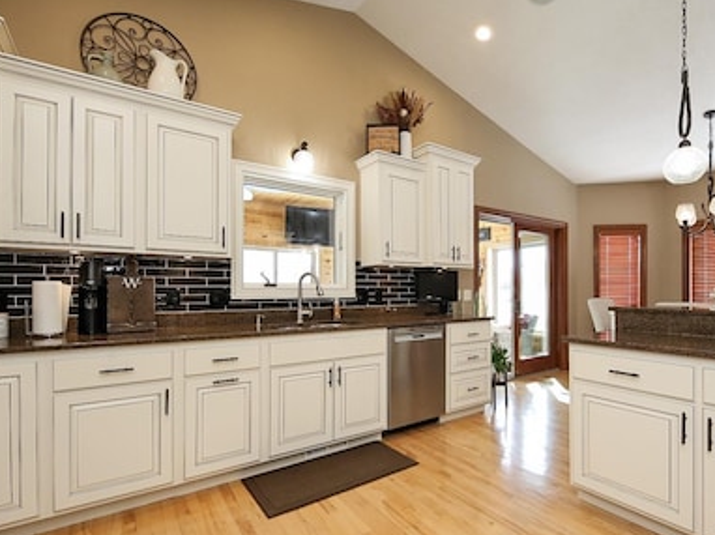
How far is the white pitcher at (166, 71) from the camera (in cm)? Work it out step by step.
Endpoints: (151, 49), (185, 98)
Real span ≈ 36.6 cm
Span in pixels = √((185 - 151)² + (98 - 49)²) = 60 px
Focal length ≈ 410 px
Depth = focal length · real span / span in pixels = 410 · 36.6 / 60 = 250.1 cm
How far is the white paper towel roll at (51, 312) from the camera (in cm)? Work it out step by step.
Endpoints: (51, 280), (51, 338)
Real span ≈ 29.5 cm
Span in pixels = 338 - 280 = 58 px
Depth = focal length · real span / span in pixels = 410 · 29.5 / 58 = 208.5 cm
